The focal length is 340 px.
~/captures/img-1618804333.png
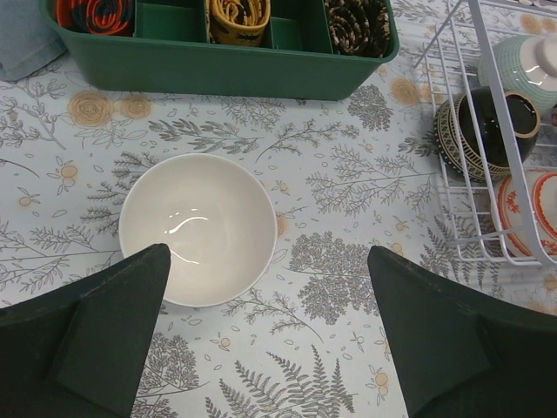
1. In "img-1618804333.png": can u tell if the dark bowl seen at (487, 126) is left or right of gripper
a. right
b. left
a. right
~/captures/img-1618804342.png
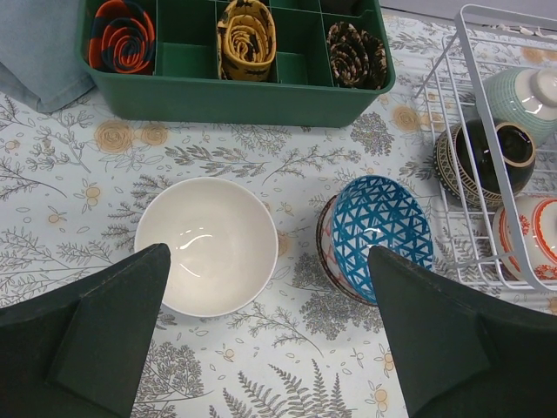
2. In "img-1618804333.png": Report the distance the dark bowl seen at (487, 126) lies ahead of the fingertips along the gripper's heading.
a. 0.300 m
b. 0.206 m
b. 0.206 m
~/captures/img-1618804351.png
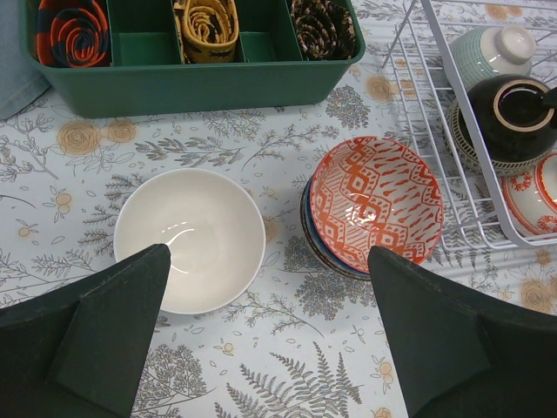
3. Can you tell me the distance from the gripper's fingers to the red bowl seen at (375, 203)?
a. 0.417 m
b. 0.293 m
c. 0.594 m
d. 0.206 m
d. 0.206 m
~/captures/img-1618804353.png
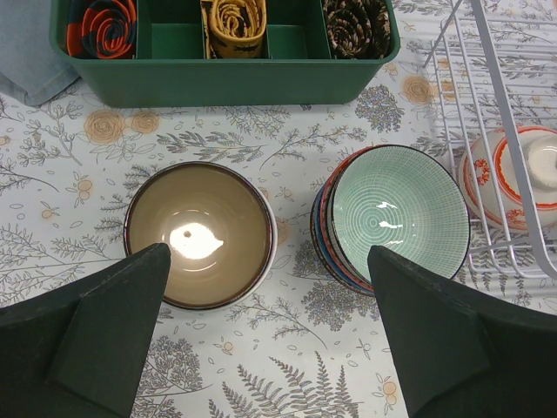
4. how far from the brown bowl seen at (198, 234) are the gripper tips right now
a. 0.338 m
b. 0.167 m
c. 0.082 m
b. 0.167 m
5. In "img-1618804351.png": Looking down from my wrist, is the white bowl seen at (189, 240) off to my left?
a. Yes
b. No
a. Yes
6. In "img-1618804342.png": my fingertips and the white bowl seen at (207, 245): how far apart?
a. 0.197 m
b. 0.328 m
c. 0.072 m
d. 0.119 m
a. 0.197 m
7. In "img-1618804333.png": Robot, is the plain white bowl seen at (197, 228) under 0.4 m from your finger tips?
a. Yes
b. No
a. Yes
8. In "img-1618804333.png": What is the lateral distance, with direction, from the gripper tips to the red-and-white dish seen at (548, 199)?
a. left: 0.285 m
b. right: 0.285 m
b. right: 0.285 m
